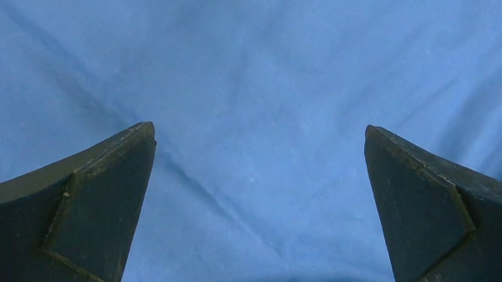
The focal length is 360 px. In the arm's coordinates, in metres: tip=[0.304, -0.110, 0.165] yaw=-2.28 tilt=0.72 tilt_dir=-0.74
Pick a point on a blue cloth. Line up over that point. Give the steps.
Blue cloth: at (265, 18)
Going straight down, the gripper lands at: (256, 83)
Error right in the image: about 0.007 m
Error up in the image: about 0.051 m
Image right, in the arm's axes = (cos(yaw), sin(yaw)) = (cos(-2.28), sin(-2.28)) = (-0.651, -0.759)
Image up, in the arm's axes = (-sin(yaw), cos(yaw)) = (0.759, -0.651)
Move = error right * image right + error up * image up = 0.007 * (-0.651, -0.759) + 0.051 * (0.759, -0.651) = (0.034, -0.039) m
Target = tip + move = (0.304, -0.110) + (0.034, -0.039) = (0.338, -0.149) m
Distance to move = sqrt(0.034^2 + (-0.039)^2) = 0.052 m
Lined up before moving (within 0.02 m)? 0.052 >= 0.02, so no
